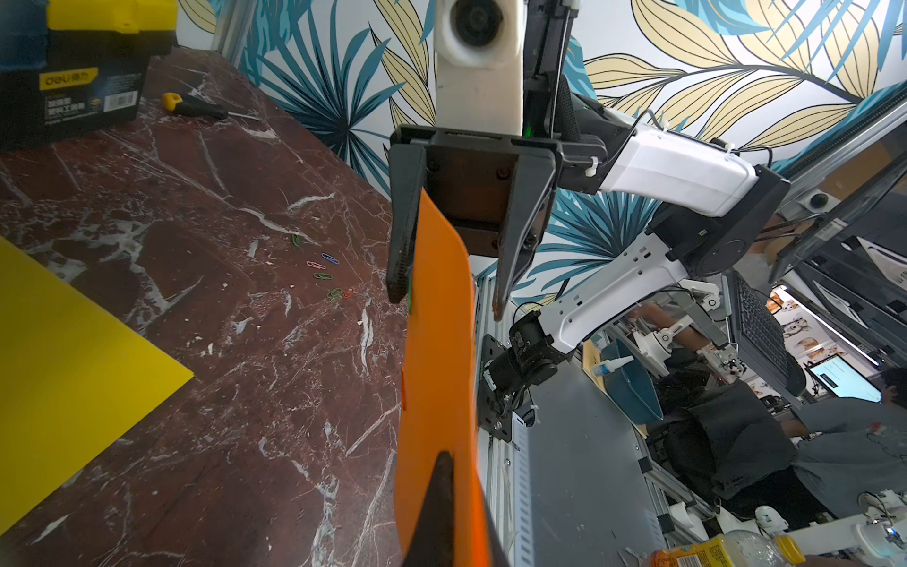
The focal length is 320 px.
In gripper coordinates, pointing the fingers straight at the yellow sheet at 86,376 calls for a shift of 284 mm to the left and 84 mm down.
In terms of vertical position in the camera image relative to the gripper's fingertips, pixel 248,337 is further up.
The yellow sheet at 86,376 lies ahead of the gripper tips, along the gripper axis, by 126 mm.
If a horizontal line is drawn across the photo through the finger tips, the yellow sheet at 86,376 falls above it.
